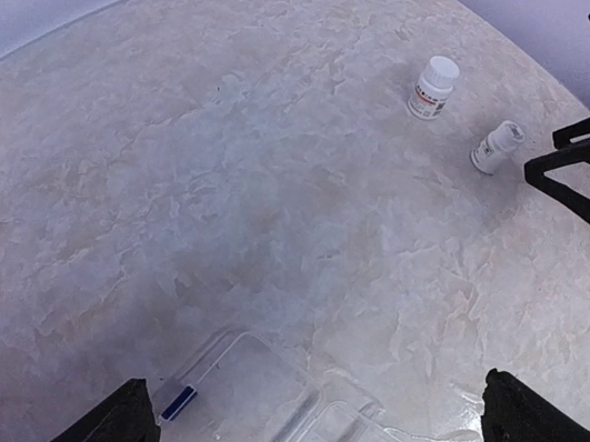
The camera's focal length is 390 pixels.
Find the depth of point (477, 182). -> 328 millimetres
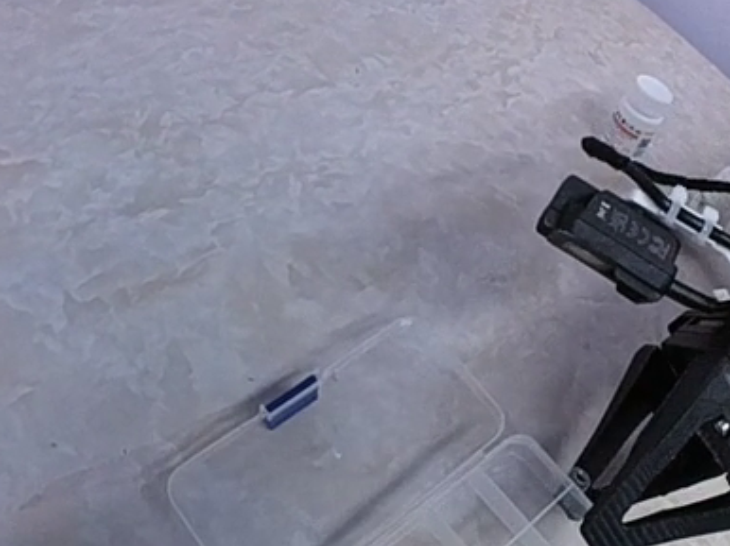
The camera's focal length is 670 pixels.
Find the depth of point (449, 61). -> 481 millimetres
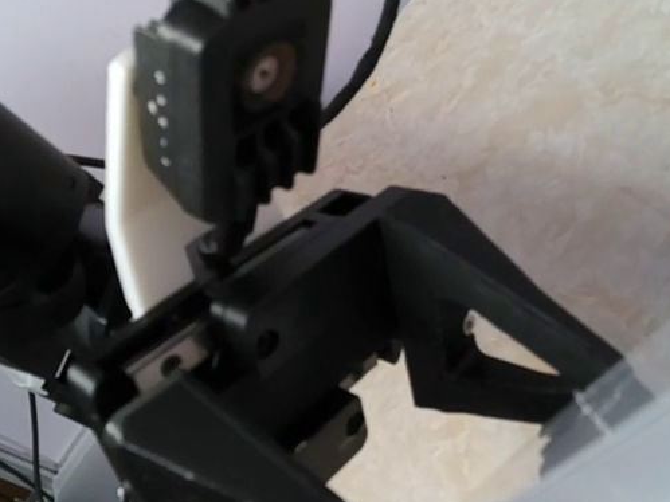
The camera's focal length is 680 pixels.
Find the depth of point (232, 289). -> 165 millimetres
